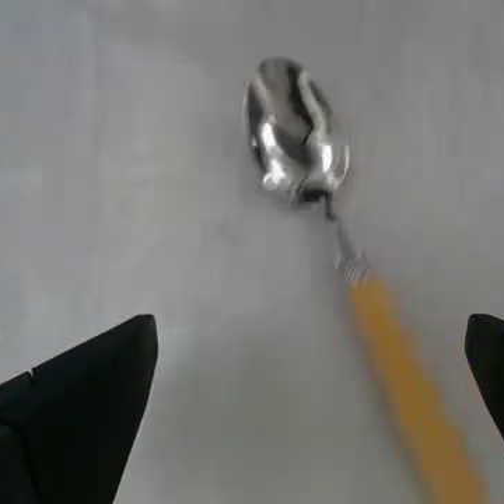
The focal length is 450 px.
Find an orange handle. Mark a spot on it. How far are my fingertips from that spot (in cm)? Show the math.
Where the fingertips would meet: at (312, 335), depth ≈ 11.0 cm
Orange handle: at (436, 445), depth ≈ 19.0 cm
Forward = object depth − fingertip depth = 19.0 − 11.0 = 8.0 cm
Right of the fingertips ≈ 6.0 cm
Down from the fingertips ≈ 6.1 cm
Total distance = √(forward² + right² + down²) = √(8.0² + 6.0² + 6.1²) = 11.7 cm
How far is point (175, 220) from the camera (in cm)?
21.2
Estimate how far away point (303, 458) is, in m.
0.190
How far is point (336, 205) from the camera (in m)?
0.213
